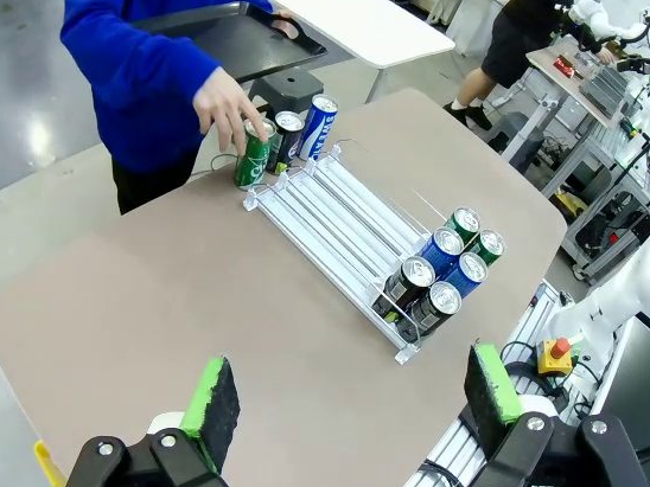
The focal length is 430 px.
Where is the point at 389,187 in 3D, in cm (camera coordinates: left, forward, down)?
(-13.4, 87.9, -11.5)

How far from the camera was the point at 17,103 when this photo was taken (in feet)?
5.950

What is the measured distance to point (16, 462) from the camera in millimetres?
1000

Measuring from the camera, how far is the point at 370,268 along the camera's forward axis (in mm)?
735

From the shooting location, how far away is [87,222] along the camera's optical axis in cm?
158.1

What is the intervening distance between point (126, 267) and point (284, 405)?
30.9cm

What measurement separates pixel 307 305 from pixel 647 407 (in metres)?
0.953

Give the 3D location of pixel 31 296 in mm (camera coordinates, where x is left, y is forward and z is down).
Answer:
(426, 521, 78)

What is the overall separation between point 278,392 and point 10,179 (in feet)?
5.739

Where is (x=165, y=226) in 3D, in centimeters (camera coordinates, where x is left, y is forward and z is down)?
(25.6, 65.9, -2.7)

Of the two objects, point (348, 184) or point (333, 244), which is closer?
point (333, 244)

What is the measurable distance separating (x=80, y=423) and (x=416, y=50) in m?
1.451

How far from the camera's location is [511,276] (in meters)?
0.849

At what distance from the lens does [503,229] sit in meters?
0.930

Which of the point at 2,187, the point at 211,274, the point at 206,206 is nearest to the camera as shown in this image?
the point at 211,274

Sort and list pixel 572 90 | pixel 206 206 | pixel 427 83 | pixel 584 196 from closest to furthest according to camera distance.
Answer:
pixel 206 206 → pixel 572 90 → pixel 584 196 → pixel 427 83

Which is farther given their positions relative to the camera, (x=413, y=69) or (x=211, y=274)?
(x=413, y=69)

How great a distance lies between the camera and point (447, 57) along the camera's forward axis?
142.65 inches

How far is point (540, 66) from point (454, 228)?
1.589m

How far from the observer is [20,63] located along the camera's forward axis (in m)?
1.991

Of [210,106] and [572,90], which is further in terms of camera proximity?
[572,90]

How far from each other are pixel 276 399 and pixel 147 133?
0.609 meters

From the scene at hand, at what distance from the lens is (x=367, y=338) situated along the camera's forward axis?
2.175 ft
